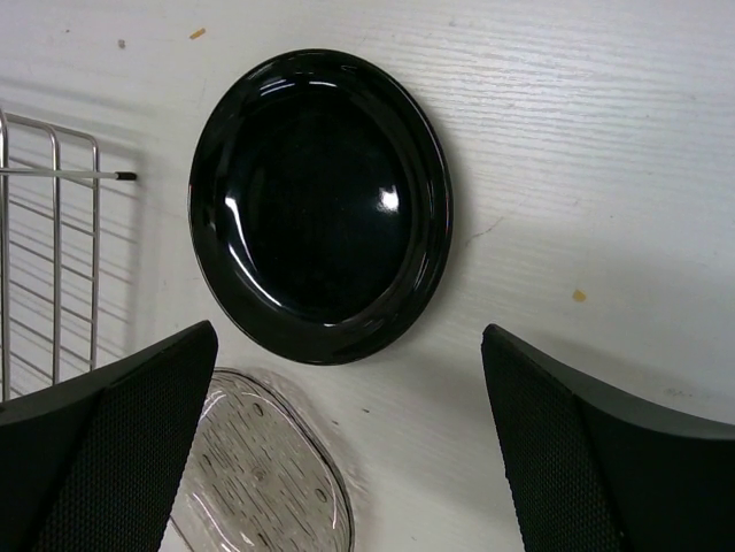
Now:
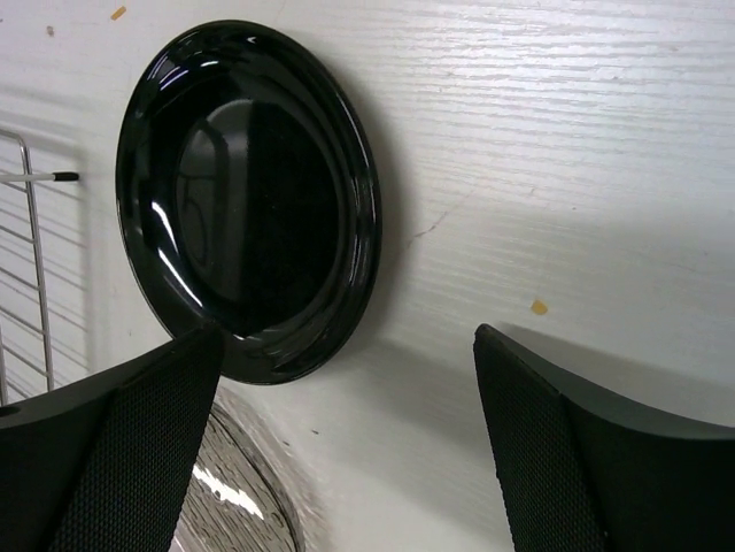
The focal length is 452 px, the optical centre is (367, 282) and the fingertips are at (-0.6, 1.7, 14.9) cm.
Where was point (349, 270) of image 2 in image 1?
[418, 264]
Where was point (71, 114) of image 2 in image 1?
[137, 120]
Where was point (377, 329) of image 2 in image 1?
[433, 316]
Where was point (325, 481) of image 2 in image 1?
[372, 456]
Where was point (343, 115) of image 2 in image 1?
[425, 133]
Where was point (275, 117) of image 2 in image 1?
[352, 133]
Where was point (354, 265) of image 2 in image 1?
[424, 259]
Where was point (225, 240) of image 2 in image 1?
[294, 237]
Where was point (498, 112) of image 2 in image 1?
[551, 138]
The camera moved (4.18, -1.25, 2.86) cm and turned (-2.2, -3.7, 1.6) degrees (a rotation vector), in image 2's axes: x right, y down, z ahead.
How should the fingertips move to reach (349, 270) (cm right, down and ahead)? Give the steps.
In image 1: (418, 264)
Lens distortion: small
Corrected for the turn = (418, 264) rotated by (2.2, 3.7, -1.6) degrees = (447, 244)
Disparity in x = 447 - 349 = 98 px
Pixels from centre = 447 - 367 = 80 px
Depth = (focal length × move right - pixels from centre × move ahead) / disparity = (452 × 4.18 - 80 × 2.86) / 98 = (1889.36 - 228.8) / 98 = 1660.56 / 98 = 16.9 cm
Right of the camera = (x - centre x) × depth / focal length = (349 - 367) × 16.9 / 452 = -0.7 cm
Down from the camera = (y - centre y) × depth / focal length = (270 - 282) × 16.9 / 452 = -0.4 cm
Offset = (right, down, depth) - fingertips = (-0.7, -0.4, 16.9) - (-0.6, 1.7, 14.9) = (-0.1, -2.1, 2.0) cm
Between the fingers? no
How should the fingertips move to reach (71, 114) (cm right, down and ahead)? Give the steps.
In image 1: (137, 120)
Lens distortion: small
Corrected for the turn = (137, 120) rotated by (2.2, 3.7, -1.6) degrees = (165, 111)
Disparity in x = 165 - 71 = 94 px
Pixels from centre = 165 - 367 = -202 px
Depth = (focal length × move right - pixels from centre × move ahead) / disparity = (452 × 4.18 - (-202) × 2.86) / 94 = (1889.36 - (-577.72)) / 94 = 2467.08 / 94 = 26.2 cm
Right of the camera ≈ -17.4 cm
Down from the camera ≈ -10.0 cm
Offset = (right, down, depth) - fingertips = (-17.4, -10.0, 26.2) - (-0.6, 1.7, 14.9) = (-16.8, -11.7, 11.3) cm
Between the fingers? no
